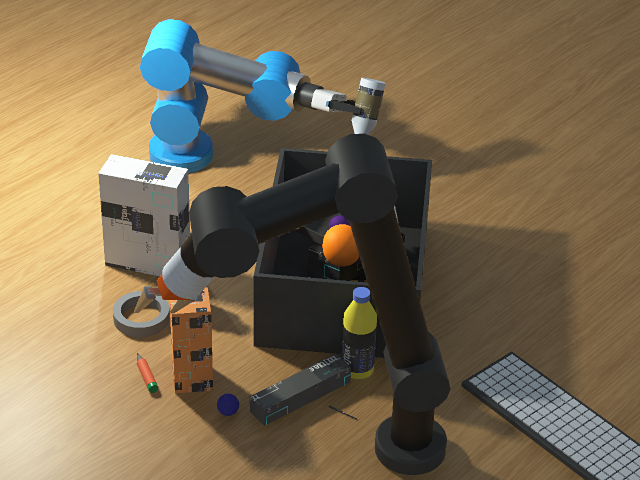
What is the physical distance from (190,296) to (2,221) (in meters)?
0.96

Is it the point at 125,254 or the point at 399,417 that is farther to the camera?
the point at 125,254

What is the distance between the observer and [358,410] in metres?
2.99

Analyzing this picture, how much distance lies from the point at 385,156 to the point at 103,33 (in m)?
1.59

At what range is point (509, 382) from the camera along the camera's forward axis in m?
3.03

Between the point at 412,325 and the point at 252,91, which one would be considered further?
the point at 252,91

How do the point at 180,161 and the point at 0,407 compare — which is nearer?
the point at 0,407

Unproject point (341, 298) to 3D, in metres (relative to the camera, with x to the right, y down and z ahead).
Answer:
(0.039, 0.105, 3.023)

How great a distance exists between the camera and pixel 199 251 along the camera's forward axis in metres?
2.44

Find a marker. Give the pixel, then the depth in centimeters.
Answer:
[147, 374], 302.5 centimeters

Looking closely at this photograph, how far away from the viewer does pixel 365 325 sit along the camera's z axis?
297.8 centimetres

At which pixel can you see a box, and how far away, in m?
[300,389], 2.975 m

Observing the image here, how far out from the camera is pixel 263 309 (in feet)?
10.04

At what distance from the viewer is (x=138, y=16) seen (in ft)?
13.22

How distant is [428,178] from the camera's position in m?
3.26

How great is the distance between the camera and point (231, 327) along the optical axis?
315.8 cm

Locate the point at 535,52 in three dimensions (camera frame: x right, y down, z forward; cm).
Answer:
(50.5, -44.0, 394.4)

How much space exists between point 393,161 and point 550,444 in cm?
69.0

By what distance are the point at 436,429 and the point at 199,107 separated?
37.11 inches
